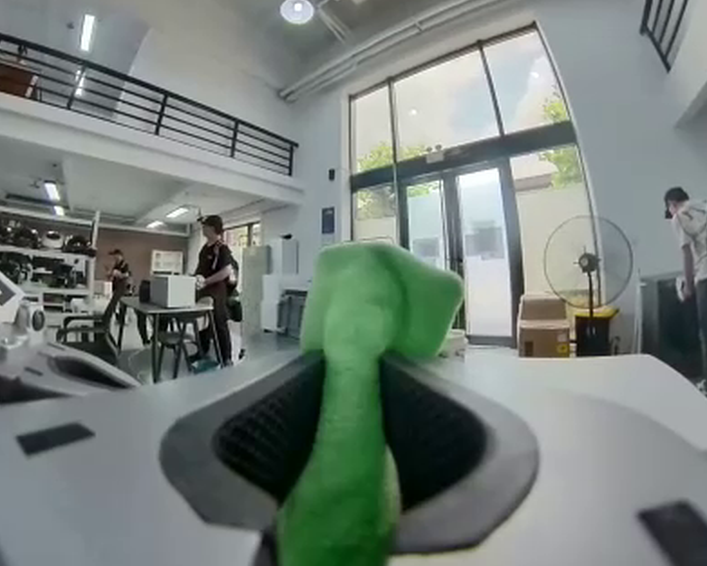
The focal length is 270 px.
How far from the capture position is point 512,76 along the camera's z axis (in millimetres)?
2811

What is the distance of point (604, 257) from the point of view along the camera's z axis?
214.1 centimetres

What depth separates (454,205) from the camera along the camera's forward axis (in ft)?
11.759

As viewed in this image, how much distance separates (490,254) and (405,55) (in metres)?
3.462

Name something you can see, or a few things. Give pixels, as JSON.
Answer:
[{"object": "cloth", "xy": [348, 442]}]

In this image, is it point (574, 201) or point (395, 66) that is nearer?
point (574, 201)

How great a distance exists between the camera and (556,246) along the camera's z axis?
98.32 inches

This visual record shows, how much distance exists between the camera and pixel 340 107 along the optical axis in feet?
14.177

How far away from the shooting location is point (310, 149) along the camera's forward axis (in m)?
4.789

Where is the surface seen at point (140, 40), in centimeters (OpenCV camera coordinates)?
(-372.7, -384.2, 269.7)

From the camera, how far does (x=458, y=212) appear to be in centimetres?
355.6

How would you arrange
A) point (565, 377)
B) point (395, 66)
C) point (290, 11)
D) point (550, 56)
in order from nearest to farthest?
point (565, 377) < point (550, 56) < point (290, 11) < point (395, 66)

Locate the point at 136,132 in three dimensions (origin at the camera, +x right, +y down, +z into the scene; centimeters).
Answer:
(-278.2, -173.4, 252.9)

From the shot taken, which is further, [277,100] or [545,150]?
[277,100]

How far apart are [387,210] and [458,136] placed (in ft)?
5.170

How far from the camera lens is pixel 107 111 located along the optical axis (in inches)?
98.98

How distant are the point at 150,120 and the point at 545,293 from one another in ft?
18.790

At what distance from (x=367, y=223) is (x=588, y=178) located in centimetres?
320.8
